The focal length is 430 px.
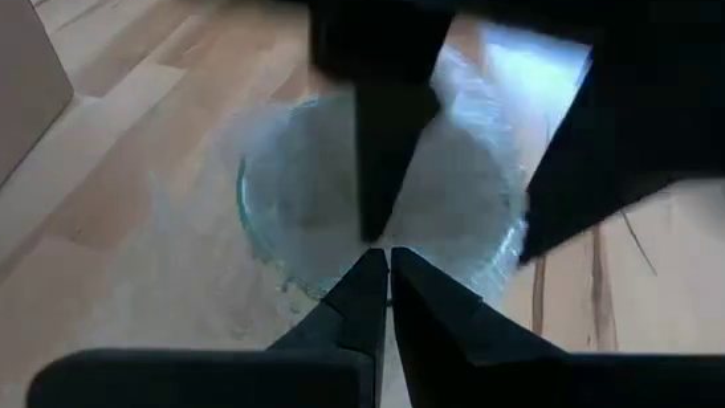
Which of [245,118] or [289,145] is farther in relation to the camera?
[245,118]

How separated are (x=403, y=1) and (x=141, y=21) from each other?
36.8 cm

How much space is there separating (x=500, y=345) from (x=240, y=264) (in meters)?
0.189

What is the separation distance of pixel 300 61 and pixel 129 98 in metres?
0.137

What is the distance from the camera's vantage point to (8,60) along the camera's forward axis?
230 millimetres

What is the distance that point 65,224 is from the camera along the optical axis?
0.755ft

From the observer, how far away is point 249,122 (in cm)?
30.3

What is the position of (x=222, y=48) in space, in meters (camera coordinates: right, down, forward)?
(-0.120, -0.133, 0.358)

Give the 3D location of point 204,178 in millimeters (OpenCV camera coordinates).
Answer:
(-99, -16, 265)

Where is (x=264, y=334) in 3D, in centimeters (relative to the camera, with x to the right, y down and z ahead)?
(-4.8, 6.4, 20.7)

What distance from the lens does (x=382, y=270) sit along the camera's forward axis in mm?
92

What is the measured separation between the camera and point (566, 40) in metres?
0.101

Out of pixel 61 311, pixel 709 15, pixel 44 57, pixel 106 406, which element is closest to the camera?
pixel 106 406

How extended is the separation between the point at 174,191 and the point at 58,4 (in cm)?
26.2

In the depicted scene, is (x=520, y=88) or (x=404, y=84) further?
(x=520, y=88)

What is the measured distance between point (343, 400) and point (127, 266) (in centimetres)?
22.1

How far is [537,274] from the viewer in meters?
0.252

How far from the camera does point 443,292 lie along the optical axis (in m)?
0.081

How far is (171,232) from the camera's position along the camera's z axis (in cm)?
23.7

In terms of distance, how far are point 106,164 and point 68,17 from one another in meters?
0.196

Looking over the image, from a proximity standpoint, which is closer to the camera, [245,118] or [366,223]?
[366,223]

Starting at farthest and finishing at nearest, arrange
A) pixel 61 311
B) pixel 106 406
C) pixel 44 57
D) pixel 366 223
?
pixel 44 57
pixel 61 311
pixel 366 223
pixel 106 406

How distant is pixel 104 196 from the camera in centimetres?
24.5
